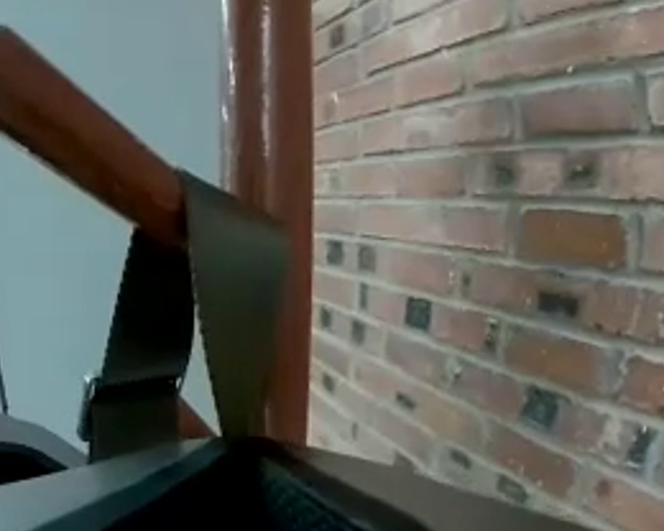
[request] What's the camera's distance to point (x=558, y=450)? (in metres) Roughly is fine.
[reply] 0.36
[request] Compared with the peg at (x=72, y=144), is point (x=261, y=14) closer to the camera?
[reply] No.
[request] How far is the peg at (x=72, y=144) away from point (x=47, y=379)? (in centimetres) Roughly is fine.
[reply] 67
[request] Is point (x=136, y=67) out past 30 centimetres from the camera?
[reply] Yes.
